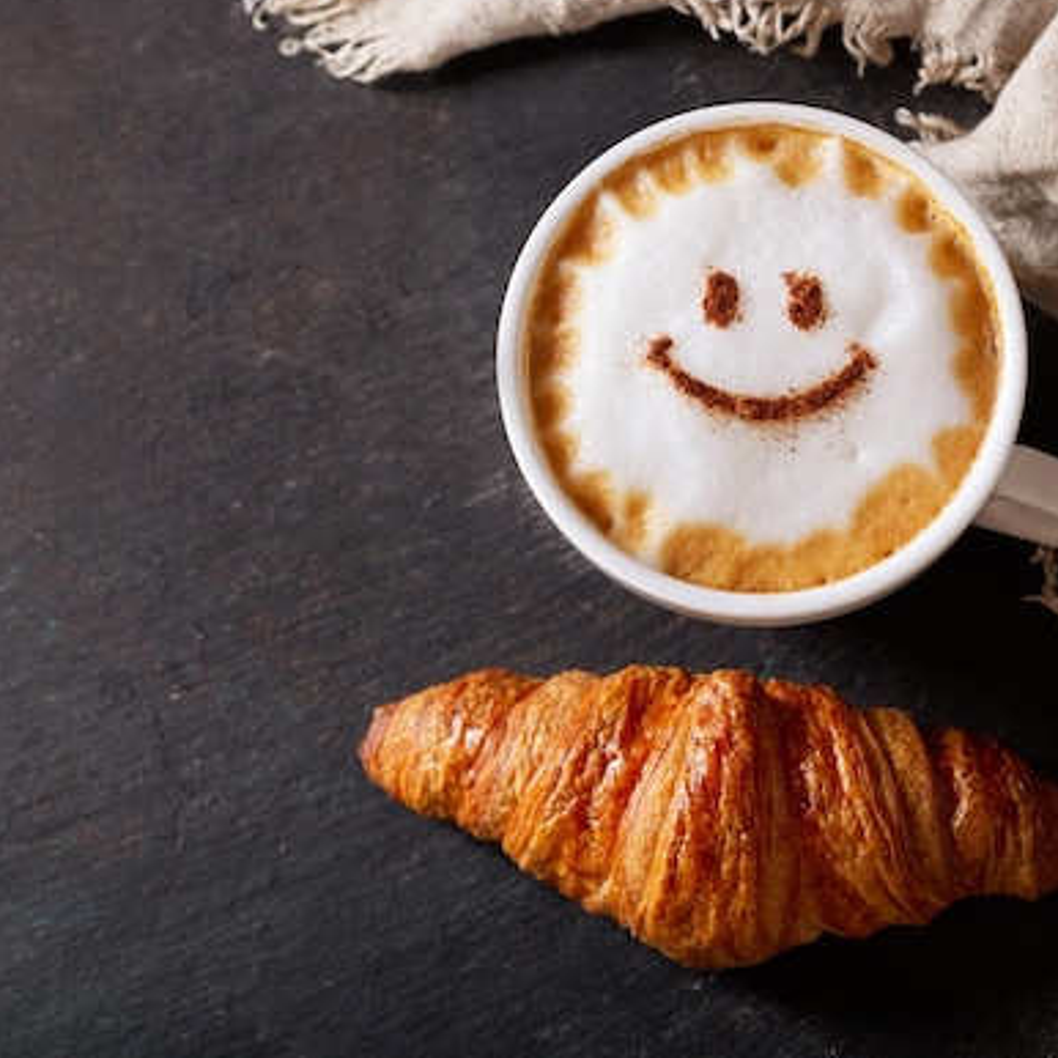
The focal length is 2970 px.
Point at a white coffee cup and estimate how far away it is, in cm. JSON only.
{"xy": [974, 489], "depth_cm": 58.8}
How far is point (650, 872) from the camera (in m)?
0.62
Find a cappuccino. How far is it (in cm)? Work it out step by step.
Pixel: (763, 357)
Opposite edges: (522, 357), (999, 357)
Span in the image = 999 − 522 = 477 px
Actual span ≈ 9.6 cm
Depth = focal length × actual span / span in the image = 2970 × 9.6 / 477 = 59.8 cm
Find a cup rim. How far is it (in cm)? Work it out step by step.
Pixel: (809, 596)
Opposite edges: (497, 338), (1012, 431)
Span in the image = √((1012 − 497)² + (431 − 338)²) = 523 px
Actual span ≈ 10.4 cm
Depth = focal length × actual span / span in the image = 2970 × 10.4 / 523 = 59.1 cm
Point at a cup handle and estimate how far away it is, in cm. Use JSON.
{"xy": [1053, 505], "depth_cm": 59.5}
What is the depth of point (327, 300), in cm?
68.6
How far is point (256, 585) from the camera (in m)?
0.68
